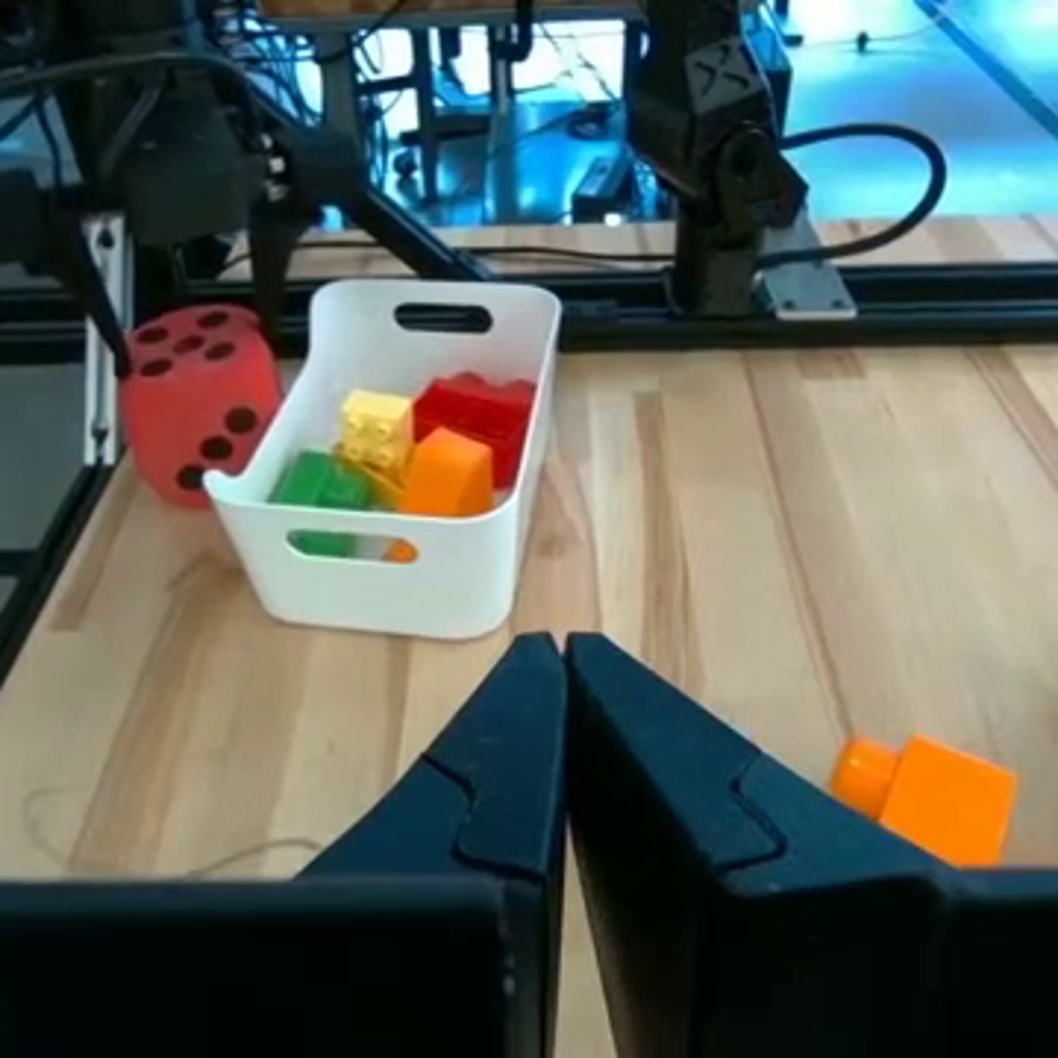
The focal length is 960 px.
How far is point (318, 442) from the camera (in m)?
0.532
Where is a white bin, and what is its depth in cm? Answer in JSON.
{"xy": [442, 598], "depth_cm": 42.0}
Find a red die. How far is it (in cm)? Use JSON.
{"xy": [201, 392], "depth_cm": 46.8}
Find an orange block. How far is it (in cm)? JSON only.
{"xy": [933, 792], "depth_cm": 33.5}
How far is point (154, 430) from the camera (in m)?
0.475
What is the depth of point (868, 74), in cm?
342.6
